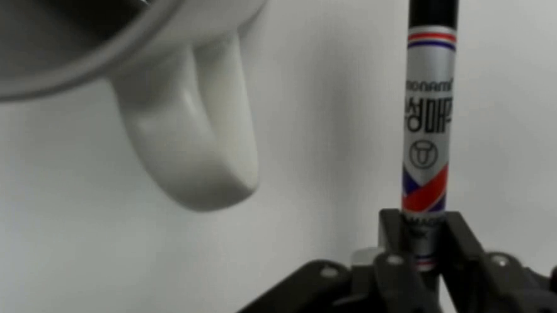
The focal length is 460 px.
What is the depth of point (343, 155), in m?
0.208
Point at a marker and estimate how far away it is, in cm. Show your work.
Position in the image: (423, 212)
Edges: (404, 113), (451, 115)
Size in pixels = √((451 - 404)² + (115 - 113)²) = 47 px
True size ≈ 1.5 cm
Distance = focal length · true size / size in pixels = 460 · 1.5 / 47 = 14.7 cm
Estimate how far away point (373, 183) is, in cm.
21.2
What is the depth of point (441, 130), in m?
0.147
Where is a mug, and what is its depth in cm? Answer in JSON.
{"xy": [48, 24], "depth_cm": 12.4}
